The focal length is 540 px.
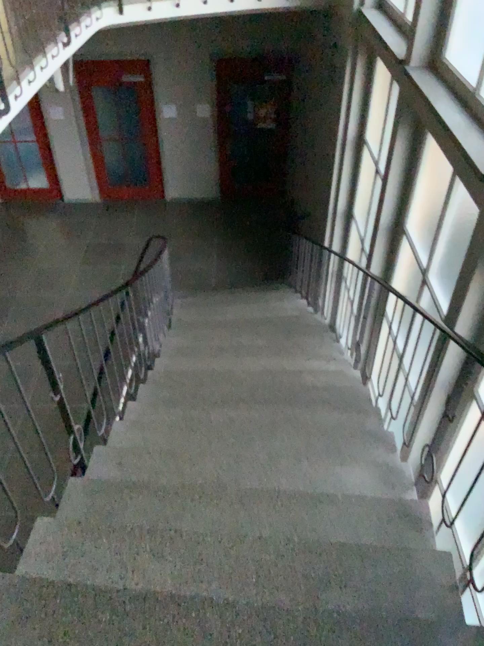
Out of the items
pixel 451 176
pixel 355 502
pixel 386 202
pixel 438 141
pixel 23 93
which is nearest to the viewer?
pixel 355 502

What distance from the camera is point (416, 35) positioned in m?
3.56

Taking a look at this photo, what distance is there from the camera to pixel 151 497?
2.36 m

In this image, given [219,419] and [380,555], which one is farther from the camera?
[219,419]

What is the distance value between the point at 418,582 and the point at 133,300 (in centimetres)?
260

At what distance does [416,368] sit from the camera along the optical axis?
13.0 ft

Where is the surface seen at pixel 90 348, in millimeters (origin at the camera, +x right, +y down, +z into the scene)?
(-779, 166, 2799)

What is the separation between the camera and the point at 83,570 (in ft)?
6.28

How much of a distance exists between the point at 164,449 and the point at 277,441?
2.03 feet

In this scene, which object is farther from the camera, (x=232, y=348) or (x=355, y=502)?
(x=232, y=348)

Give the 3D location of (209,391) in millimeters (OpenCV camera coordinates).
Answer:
(-217, 512, 3688)

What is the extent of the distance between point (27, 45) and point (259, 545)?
3.69 metres

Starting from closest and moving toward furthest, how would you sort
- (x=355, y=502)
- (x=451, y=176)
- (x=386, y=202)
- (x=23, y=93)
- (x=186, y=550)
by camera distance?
(x=186, y=550) < (x=355, y=502) < (x=451, y=176) < (x=23, y=93) < (x=386, y=202)

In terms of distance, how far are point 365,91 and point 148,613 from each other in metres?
4.58

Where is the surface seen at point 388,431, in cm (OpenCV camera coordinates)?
(89, 70, 326)

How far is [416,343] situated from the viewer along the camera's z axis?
409 cm

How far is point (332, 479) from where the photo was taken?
101 inches

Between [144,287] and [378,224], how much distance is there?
6.43 feet

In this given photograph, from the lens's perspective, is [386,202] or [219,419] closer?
[219,419]

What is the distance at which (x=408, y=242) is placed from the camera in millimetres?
4090

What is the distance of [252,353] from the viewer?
178 inches

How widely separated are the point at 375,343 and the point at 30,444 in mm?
3256

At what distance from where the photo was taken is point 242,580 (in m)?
1.90
